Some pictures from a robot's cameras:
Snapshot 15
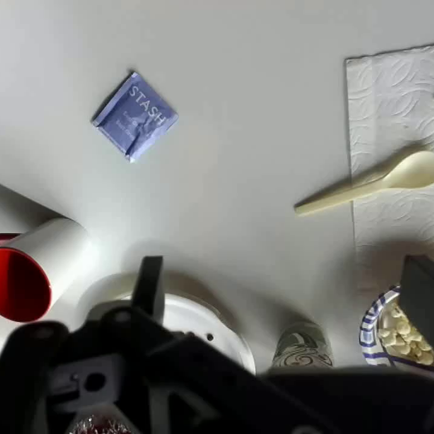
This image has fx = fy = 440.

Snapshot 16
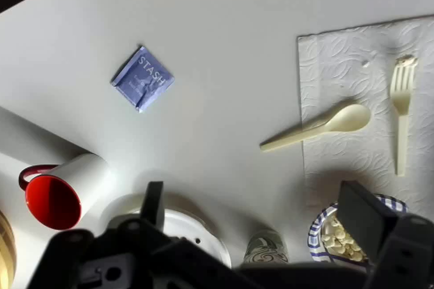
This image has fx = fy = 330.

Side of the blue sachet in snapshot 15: left.
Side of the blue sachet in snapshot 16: left.
